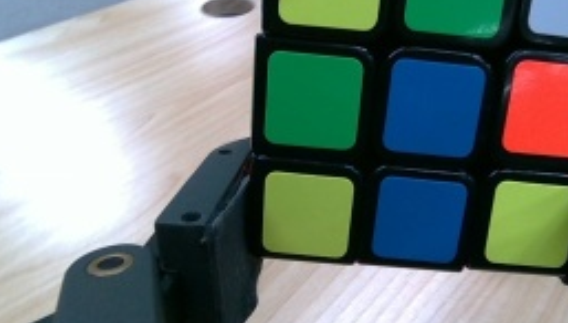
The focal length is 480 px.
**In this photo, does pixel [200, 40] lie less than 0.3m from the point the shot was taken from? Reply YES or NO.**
NO

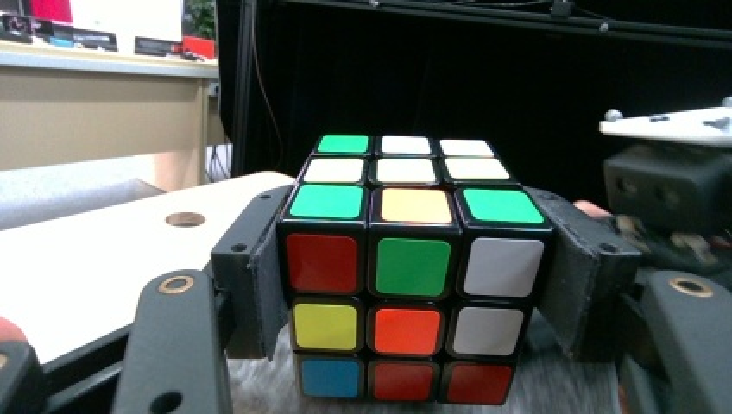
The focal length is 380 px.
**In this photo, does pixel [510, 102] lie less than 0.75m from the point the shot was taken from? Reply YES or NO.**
NO

